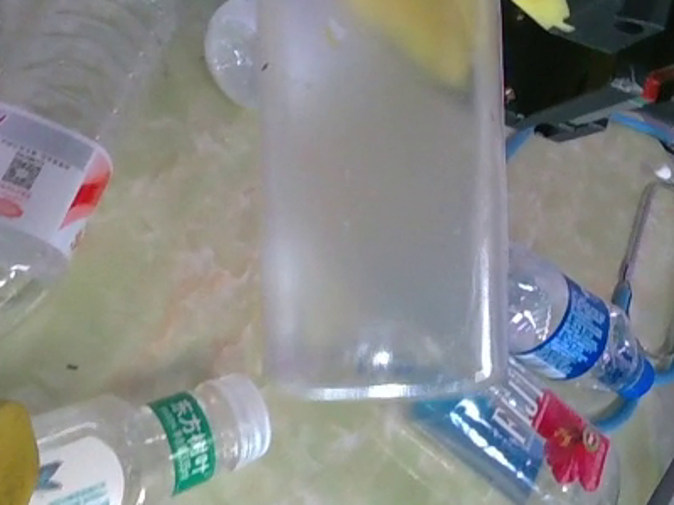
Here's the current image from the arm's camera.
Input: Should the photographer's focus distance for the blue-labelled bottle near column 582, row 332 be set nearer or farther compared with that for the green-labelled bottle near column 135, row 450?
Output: farther
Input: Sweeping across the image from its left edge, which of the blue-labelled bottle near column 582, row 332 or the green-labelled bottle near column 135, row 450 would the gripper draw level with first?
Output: the green-labelled bottle
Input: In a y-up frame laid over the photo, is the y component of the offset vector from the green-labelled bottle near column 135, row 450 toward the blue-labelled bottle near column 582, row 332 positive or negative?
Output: positive
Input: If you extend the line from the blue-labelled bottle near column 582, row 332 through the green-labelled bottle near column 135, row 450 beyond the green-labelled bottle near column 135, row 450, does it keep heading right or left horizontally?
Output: left
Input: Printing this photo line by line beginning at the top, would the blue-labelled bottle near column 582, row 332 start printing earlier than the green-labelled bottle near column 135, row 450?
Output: yes
